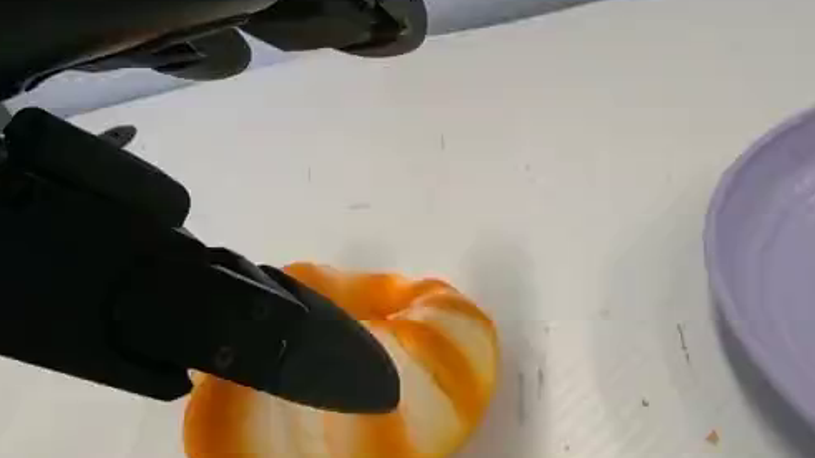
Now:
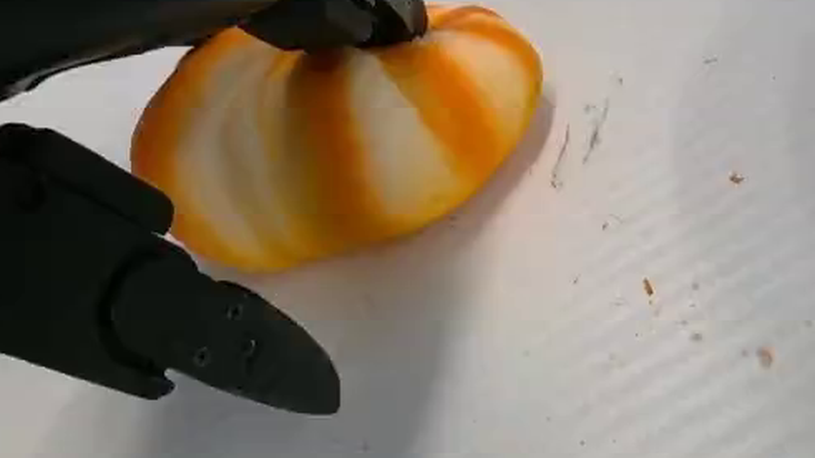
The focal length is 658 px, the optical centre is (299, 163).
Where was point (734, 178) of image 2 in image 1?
[644, 402]
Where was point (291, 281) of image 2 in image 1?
out of view
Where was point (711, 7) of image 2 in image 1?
[593, 270]
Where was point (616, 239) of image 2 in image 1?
out of view
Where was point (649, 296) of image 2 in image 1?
out of view
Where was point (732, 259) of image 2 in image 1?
out of view
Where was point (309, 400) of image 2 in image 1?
on the gripper
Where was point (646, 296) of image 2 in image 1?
out of view
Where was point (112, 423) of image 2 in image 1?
out of view
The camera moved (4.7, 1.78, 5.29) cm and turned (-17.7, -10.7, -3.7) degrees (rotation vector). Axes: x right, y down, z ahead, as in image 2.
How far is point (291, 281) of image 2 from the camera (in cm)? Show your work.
In image 1: out of view, so can't triangulate
Depth ≈ 17.0 cm
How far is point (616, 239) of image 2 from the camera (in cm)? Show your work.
In image 1: out of view, so can't triangulate
Depth ≈ 14.0 cm
